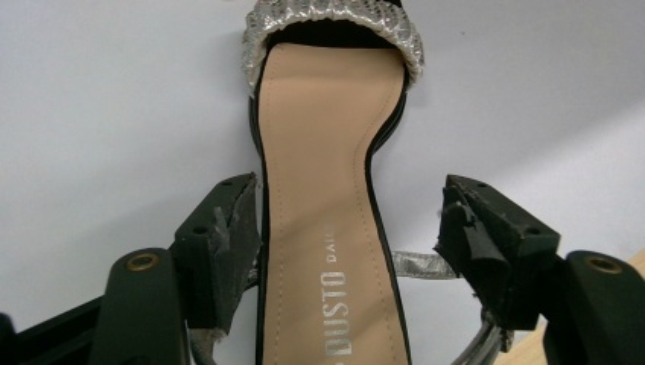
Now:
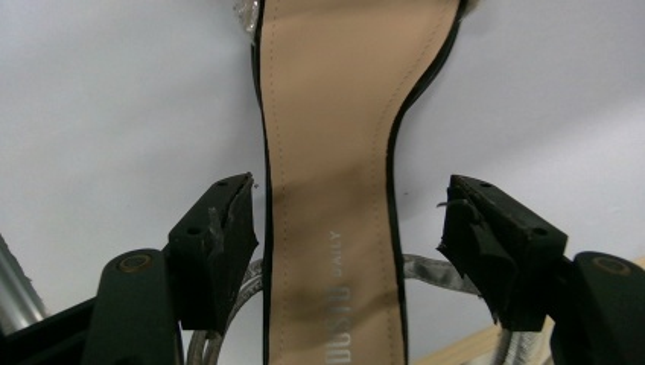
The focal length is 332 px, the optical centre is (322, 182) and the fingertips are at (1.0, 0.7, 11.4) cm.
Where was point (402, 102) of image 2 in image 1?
[372, 139]
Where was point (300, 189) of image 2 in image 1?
[294, 197]
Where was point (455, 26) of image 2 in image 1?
[403, 94]
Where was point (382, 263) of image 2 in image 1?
[374, 262]
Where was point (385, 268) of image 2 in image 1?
[377, 267]
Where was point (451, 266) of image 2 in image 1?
[436, 256]
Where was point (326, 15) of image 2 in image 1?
[310, 79]
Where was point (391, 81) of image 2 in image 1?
[361, 125]
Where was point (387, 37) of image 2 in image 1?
[356, 93]
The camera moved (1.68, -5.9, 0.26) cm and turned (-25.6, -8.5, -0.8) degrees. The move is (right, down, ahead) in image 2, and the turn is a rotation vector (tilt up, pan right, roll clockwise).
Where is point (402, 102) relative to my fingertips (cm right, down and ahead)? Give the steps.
Match in image 1: (372, 139)
Lens distortion: small
Without the rotation = (372, 139) rotated by (25.6, 8.5, 0.8) degrees = (441, -38)
Shift in y = -38 - 102 = -140 px
Pixels from centre = -38 - 182 = -220 px
Depth = (focal length * move down - pixels from centre * move ahead) / shift = (332 * (-5.9) - (-220) * 0.26) / (-140) = (-1958.8 - (-57.2)) / (-140) = -1901.6 / (-140) = 13.6 cm
Right of the camera = (x - centre x) * depth / focal length = (402 - 322) * 13.6 / 332 = 3.3 cm
Down from the camera = (y - centre y) * depth / focal length = (102 - 182) * 13.6 / 332 = -3.3 cm
Offset = (right, down, depth) - fingertips = (3.3, -3.3, 13.6) - (1.0, 0.7, 11.4) = (2.3, -4.0, 2.2) cm
Between the fingers? no
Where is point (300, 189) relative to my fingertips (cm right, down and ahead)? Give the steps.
Match in image 1: (294, 197)
Lens distortion: small
Without the rotation = (294, 197) rotated by (25.6, 8.5, 0.8) degrees = (345, 41)
Shift in y = 41 - 189 = -148 px
Pixels from centre = 41 - 182 = -141 px
Depth = (focal length * move down - pixels from centre * move ahead) / shift = (332 * (-5.9) - (-141) * 0.26) / (-148) = (-1958.8 - (-36.66)) / (-148) = -1922.14 / (-148) = 13.0 cm
Right of the camera = (x - centre x) * depth / focal length = (300 - 322) * 13.0 / 332 = -0.9 cm
Down from the camera = (y - centre y) * depth / focal length = (189 - 182) * 13.0 / 332 = 0.3 cm
Offset = (right, down, depth) - fingertips = (-0.9, 0.3, 13.0) - (1.0, 0.7, 11.4) = (-1.9, -0.4, 1.6) cm
Between the fingers? no
